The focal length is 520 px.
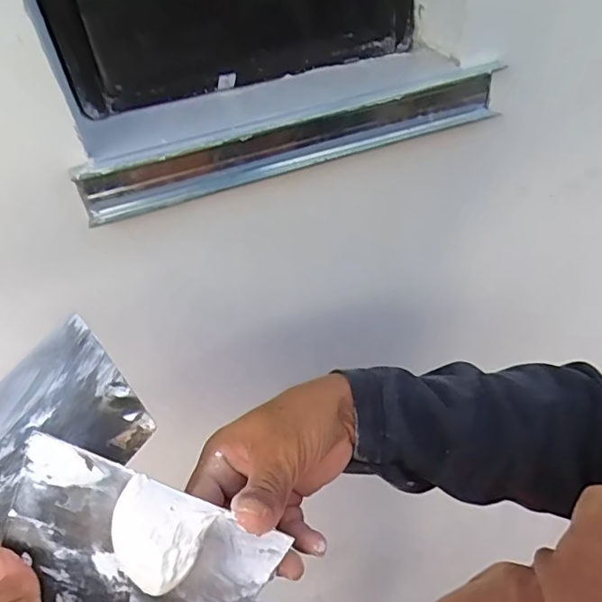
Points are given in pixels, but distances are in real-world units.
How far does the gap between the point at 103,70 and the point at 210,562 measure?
1.305 feet

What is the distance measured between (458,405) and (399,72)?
329mm

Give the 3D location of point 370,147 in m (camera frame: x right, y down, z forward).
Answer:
(0.068, -0.149, 0.507)

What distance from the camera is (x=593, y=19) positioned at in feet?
1.712

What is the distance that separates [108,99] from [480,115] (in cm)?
35.3

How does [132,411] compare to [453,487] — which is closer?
[132,411]

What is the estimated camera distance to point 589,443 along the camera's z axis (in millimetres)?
370

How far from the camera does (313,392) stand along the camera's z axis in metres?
0.334

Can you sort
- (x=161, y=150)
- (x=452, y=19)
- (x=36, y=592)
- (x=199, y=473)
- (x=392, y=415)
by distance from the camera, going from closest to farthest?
1. (x=36, y=592)
2. (x=199, y=473)
3. (x=392, y=415)
4. (x=161, y=150)
5. (x=452, y=19)

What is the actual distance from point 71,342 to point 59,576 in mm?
129

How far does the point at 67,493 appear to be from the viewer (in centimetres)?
27.4

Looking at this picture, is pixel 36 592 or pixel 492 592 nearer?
pixel 36 592

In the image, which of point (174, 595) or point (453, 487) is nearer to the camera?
point (174, 595)

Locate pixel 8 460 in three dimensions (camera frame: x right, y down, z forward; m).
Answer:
(-0.167, 0.091, 0.298)

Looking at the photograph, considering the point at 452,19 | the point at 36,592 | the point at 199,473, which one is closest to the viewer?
the point at 36,592

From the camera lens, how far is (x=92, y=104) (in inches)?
18.16

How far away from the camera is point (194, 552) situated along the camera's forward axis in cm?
27.7

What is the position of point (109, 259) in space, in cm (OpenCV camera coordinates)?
(-16.9, -3.6, 46.1)

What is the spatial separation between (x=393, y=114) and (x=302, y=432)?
1.034ft

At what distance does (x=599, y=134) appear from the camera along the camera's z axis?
2.509 feet

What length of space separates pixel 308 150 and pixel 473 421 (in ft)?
0.897

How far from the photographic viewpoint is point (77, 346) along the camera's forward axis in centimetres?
32.0

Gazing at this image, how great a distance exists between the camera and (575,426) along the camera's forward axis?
37.0 centimetres
